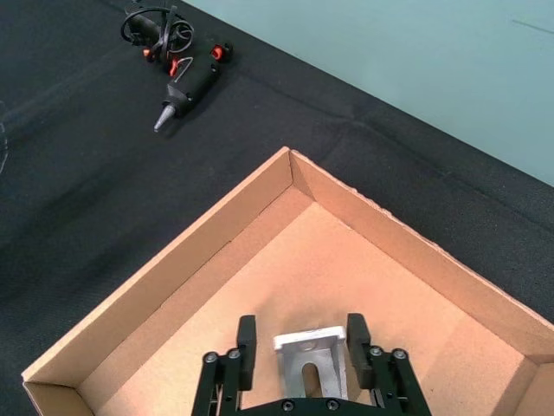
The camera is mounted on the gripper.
Operator: I want to know how far the spot at pixel (226, 295) is from the camera. No need to be exact. Use a full sentence.
Robot: The z-distance from the camera to the spot at pixel (226, 295) is 22 cm.
Operator: Checking: how far is the spot at pixel (398, 399) from my camera right now? No need to be exact. Use a full sentence.
Robot: Along the camera's viewing axis, the spot at pixel (398, 399) is 11 cm out.
Operator: Which one is closer to the lens, the spot at pixel (428, 127) or the spot at pixel (151, 375), in this image? Use a full sentence.
Robot: Comparing the spot at pixel (428, 127) with the spot at pixel (151, 375), the nearer to the camera is the spot at pixel (151, 375).
Operator: Any idea how far the spot at pixel (151, 375) is from the spot at pixel (500, 70)? No need to be exact. Reply in plain English.
Robot: Straight-line distance, the spot at pixel (151, 375) to the spot at pixel (500, 70): 55 cm.
